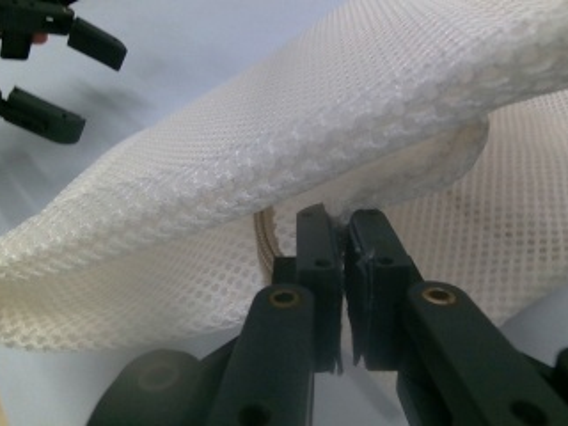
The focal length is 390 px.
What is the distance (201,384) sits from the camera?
0.188 ft

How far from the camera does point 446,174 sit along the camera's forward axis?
12.4 centimetres

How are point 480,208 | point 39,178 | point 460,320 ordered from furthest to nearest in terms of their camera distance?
point 39,178 > point 480,208 > point 460,320

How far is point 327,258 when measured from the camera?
0.08m

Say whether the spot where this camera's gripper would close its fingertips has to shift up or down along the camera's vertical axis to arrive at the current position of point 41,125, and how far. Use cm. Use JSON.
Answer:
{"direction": "up", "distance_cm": 6.7}

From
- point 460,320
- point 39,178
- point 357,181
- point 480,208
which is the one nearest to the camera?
point 460,320

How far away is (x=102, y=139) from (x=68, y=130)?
0.03 meters

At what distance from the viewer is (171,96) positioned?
0.31 m

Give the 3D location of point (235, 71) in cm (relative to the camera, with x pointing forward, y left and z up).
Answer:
(30.8, 3.8, 11.2)

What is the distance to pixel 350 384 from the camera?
163 mm

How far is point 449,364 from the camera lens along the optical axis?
0.175 ft

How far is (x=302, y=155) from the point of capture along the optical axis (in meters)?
0.09

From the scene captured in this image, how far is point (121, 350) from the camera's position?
0.652 feet

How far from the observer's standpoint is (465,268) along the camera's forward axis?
0.568 ft

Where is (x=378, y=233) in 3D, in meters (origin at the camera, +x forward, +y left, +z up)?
(0.091, -0.023, -0.005)

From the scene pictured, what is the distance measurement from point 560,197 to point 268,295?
171 mm

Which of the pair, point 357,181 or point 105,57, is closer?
point 357,181

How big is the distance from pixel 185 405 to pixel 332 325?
37 mm

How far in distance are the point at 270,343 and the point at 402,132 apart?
0.182 ft

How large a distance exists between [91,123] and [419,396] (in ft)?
1.06

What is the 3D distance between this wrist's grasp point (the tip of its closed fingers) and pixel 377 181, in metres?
0.03

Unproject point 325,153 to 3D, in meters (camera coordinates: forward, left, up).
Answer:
(0.093, -0.010, 0.014)

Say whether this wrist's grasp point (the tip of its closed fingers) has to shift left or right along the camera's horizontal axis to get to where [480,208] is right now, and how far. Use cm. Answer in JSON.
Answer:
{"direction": "right", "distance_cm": 8.2}

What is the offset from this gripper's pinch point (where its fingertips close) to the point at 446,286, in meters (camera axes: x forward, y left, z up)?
(-0.039, -0.017, -0.008)

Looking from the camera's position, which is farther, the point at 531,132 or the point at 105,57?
the point at 105,57

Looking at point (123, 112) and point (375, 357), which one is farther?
point (123, 112)
